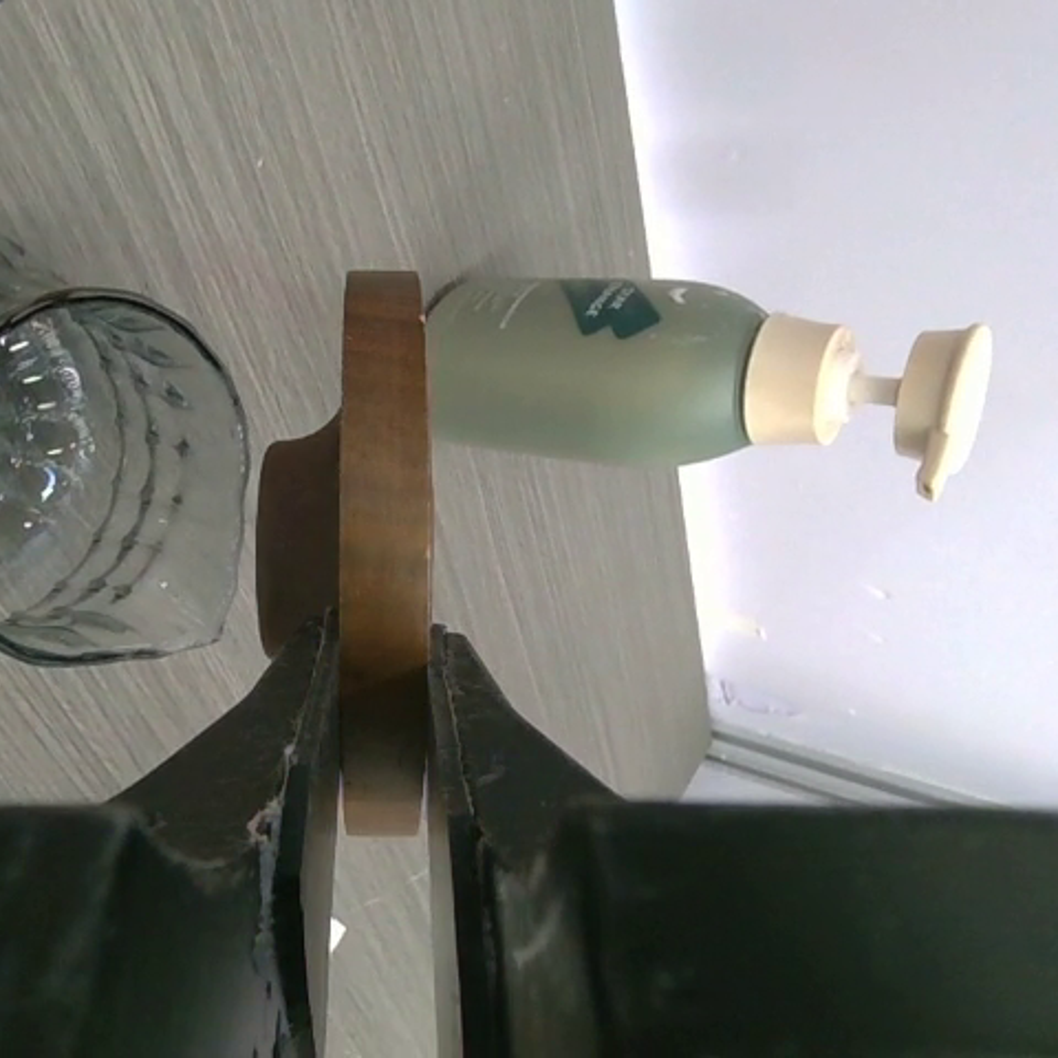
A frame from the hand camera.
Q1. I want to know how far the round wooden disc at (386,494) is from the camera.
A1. Looking through the camera, the round wooden disc at (386,494) is about 12.9 cm away.

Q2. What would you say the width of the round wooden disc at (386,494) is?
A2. For the round wooden disc at (386,494), the width is 1.2 cm.

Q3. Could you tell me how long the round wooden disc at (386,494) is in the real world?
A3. From one end to the other, the round wooden disc at (386,494) is roughly 8.4 cm.

